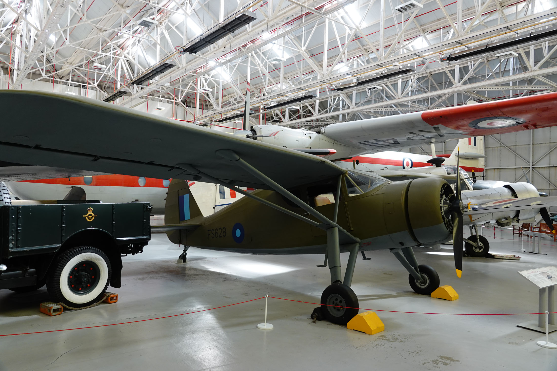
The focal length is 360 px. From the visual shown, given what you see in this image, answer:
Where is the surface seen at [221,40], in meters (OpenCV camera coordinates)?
(-2.18, -5.56, 13.74)

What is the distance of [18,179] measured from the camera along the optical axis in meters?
7.99

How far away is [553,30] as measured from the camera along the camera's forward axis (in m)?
9.24

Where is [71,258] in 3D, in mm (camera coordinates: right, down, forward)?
(-2881, 1021, 4996)

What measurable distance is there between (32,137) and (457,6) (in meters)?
11.4

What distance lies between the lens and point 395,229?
196 inches

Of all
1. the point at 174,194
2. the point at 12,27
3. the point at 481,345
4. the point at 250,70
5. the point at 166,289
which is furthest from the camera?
the point at 250,70

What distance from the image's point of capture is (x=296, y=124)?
2625 centimetres

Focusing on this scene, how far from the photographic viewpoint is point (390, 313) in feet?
16.8

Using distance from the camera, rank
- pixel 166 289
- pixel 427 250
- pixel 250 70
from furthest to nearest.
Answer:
1. pixel 250 70
2. pixel 427 250
3. pixel 166 289

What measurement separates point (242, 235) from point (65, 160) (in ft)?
10.8

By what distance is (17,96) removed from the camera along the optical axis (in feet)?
8.59

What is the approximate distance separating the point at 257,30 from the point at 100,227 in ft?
26.8

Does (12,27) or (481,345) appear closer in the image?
(481,345)

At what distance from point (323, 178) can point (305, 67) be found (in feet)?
57.2

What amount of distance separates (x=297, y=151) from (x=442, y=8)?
28.1 feet

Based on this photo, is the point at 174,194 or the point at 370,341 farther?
the point at 174,194

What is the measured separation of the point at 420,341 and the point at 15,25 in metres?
19.8

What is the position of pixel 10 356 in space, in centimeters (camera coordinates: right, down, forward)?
(-260, 166, 349)

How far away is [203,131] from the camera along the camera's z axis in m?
3.91

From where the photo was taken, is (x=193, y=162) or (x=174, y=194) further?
(x=174, y=194)

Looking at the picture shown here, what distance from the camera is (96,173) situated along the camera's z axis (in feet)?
22.0

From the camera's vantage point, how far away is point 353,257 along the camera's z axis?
5.21m
